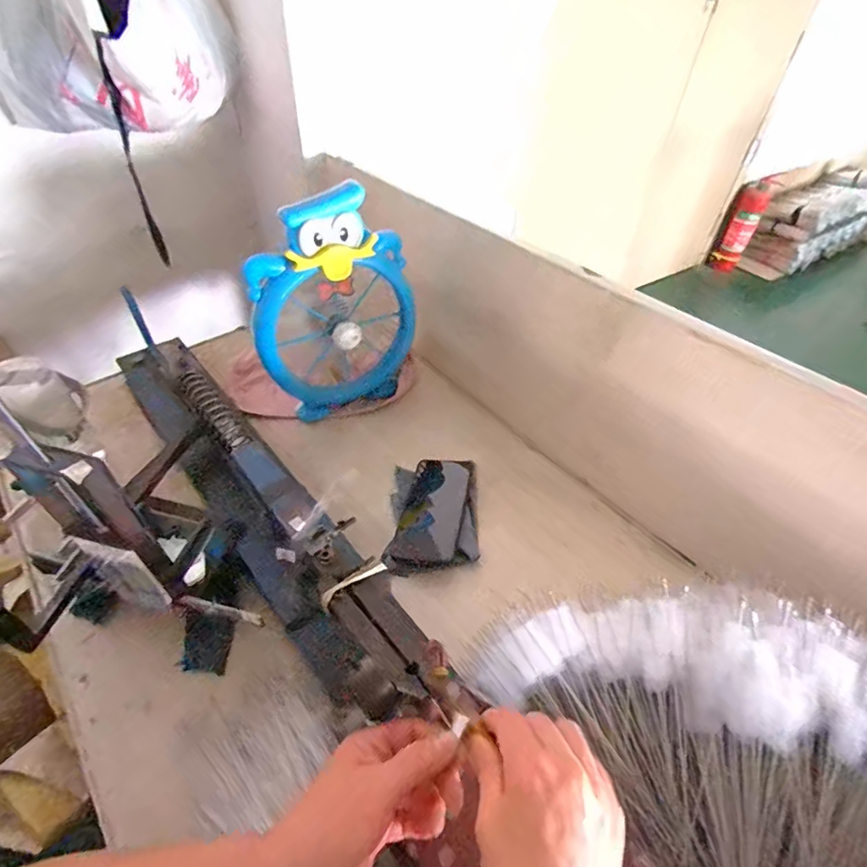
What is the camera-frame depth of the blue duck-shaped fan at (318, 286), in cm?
67.5
